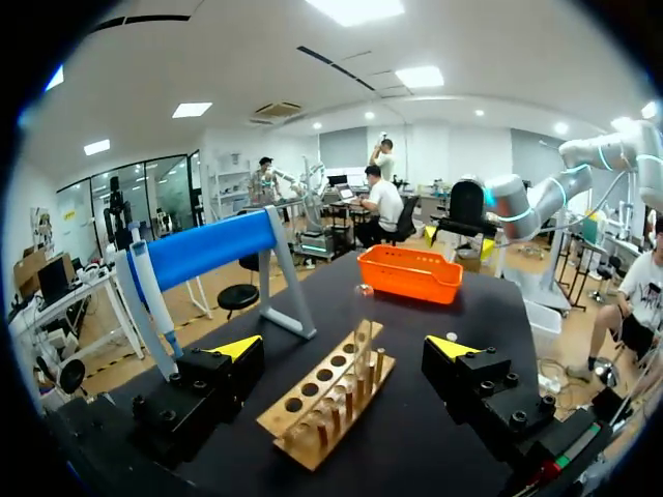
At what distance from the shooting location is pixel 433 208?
3.57 m

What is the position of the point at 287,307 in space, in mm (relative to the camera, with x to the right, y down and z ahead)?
(-145, 126, 561)

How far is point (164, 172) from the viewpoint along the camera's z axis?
376.9 centimetres

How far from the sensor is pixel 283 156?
201.79 inches

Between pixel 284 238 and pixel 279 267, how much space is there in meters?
2.46

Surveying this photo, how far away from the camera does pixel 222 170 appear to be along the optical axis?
12.873 ft

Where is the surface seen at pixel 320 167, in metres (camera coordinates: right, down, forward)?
(-0.360, -1.519, 3.397)

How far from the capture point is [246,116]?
3404 mm

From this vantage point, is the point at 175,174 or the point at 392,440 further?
the point at 175,174

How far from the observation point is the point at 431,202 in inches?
139.39

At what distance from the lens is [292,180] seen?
2.75 m

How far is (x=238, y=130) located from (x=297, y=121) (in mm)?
1398

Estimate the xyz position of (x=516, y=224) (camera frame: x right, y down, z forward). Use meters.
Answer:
(0.412, -0.083, 0.397)

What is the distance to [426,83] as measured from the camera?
227.1 centimetres

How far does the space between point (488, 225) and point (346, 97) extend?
13.109 ft

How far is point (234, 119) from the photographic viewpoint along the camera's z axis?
343.3 centimetres

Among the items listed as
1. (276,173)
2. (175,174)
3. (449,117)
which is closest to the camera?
(276,173)

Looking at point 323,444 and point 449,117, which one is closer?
point 323,444

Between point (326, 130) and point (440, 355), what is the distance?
20.989ft

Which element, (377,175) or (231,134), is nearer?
(377,175)

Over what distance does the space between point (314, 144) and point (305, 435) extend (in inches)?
261.38

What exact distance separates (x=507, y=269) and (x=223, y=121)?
5.45m

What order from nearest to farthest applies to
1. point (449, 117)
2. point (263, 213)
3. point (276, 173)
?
point (263, 213), point (276, 173), point (449, 117)
